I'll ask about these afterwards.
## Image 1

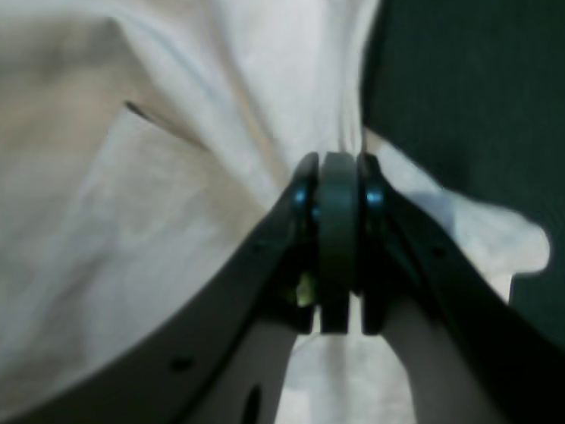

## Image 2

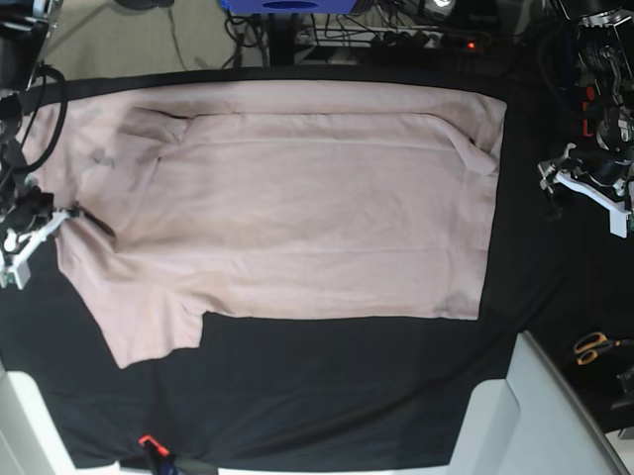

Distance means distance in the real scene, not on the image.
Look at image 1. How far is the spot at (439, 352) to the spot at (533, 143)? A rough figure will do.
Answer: ~0.13 meters
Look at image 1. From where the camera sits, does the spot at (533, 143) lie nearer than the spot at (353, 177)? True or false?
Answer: false
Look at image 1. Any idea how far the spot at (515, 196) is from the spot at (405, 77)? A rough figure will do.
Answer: ~0.07 meters
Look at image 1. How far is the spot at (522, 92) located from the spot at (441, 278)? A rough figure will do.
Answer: ~0.12 meters
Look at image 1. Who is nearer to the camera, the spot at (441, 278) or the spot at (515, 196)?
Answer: the spot at (441, 278)
